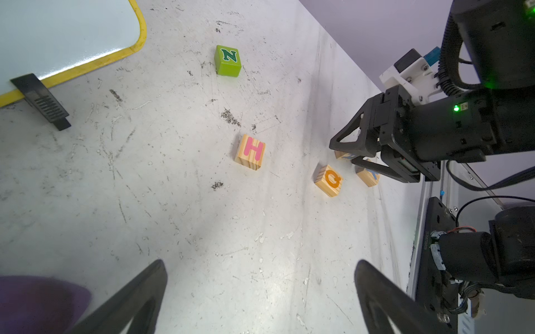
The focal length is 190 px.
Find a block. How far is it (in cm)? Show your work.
Location: (227, 56)
Endpoints: (214, 59), (240, 62)
Size in the image = √((240 − 214)² + (62 − 59)²) = 26 px
True size ≈ 3.4 cm
Depth = focal length × true size ÷ size in the image = 190 × 3.4 ÷ 26 = 24.8 cm
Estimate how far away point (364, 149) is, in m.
0.218
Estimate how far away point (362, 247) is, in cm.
25.7
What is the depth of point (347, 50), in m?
0.472
